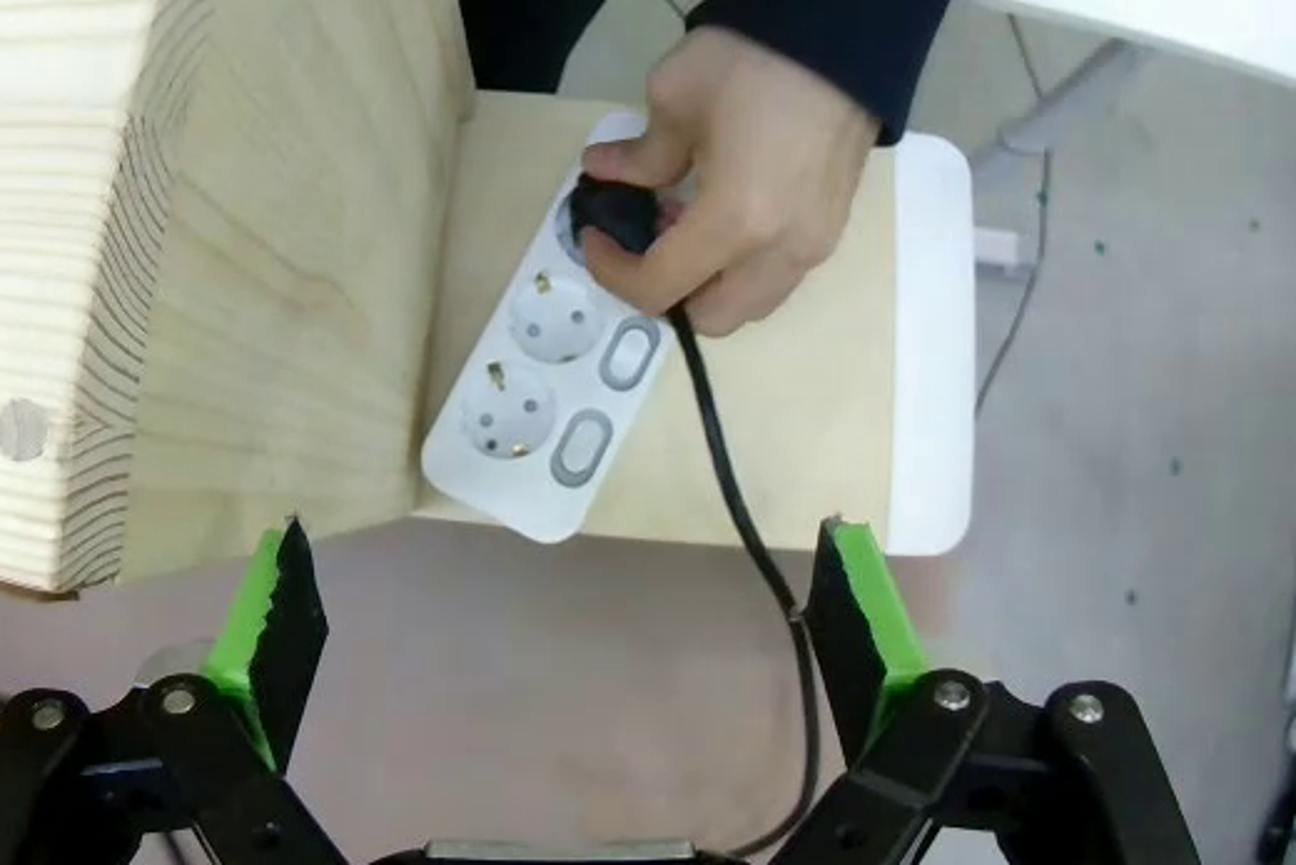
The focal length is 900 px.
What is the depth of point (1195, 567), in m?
1.247
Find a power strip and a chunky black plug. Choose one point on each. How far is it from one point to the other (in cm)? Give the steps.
Power strip: at (564, 362), depth ≈ 35.7 cm
Chunky black plug: at (614, 208), depth ≈ 34.8 cm
Gap in the image plane ≈ 6.3 cm
Depth gap = 35.7 - 34.8 = 0.9 cm
Distance = √(gap in the image plane² + depth gap²) = √(6.3² + 0.9²) = 6.4 cm
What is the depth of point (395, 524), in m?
0.427
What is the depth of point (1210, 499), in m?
1.270
